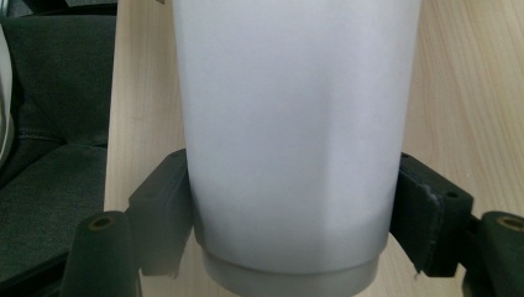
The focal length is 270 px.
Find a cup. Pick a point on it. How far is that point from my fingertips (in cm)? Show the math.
Where the fingertips would meet: at (282, 163), depth ~ 11.2 cm
Cup: at (291, 137), depth ~ 6.1 cm
Ahead = object depth - fingertip depth = 6.1 - 11.2 = -5.1 cm
Right of the fingertips ~ -0.2 cm
Down from the fingertips ~ -0.9 cm
Total distance = sqrt(ahead**2 + right**2 + down**2) = sqrt((-5.1)**2 + (-0.2)**2 + (-0.9)**2) = 5.2 cm
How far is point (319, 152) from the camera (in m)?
0.062
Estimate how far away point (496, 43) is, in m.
0.229
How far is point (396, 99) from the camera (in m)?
0.066
